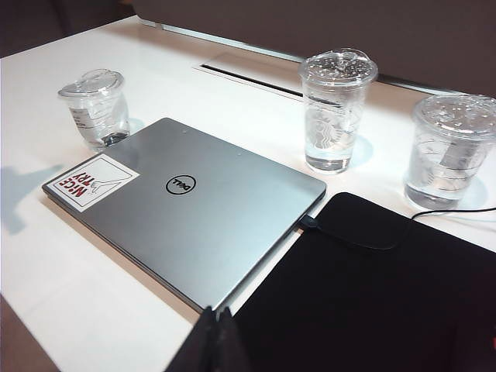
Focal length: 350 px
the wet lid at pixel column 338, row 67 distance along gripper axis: 38.6 centimetres
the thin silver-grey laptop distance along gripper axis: 29.8 centimetres
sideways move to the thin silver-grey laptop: 7.0 centimetres left
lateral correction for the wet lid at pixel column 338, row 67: 10.6 centimetres right
